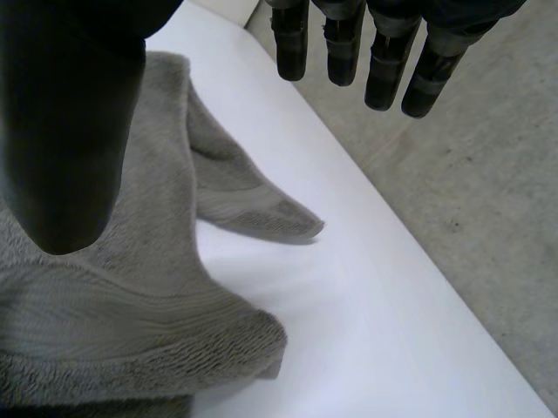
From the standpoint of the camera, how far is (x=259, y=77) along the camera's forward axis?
0.75 metres

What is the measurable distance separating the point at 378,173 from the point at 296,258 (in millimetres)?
400

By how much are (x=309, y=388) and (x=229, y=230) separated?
16.5 centimetres

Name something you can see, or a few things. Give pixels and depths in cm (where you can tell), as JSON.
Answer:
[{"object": "grey speckled floor", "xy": [470, 199], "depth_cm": 60.4}, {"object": "towel", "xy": [131, 330]}]

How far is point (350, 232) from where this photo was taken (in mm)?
519

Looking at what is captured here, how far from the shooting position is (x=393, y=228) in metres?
0.64

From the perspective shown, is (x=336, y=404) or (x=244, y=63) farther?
(x=244, y=63)

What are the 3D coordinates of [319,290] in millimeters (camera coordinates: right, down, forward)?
(48, 94, 383)

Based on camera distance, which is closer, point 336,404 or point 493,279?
point 336,404

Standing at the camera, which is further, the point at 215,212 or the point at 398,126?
the point at 398,126

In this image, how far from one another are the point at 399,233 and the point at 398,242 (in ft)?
0.11

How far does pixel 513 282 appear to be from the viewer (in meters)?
0.56

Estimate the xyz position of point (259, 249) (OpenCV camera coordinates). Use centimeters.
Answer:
(-1.8, 4.6, 36.7)

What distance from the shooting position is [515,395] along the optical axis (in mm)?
496

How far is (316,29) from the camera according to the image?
83.2 centimetres

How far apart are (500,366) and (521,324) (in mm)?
79

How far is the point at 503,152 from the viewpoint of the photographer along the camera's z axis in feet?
1.87

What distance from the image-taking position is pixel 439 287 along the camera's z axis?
58.9 centimetres
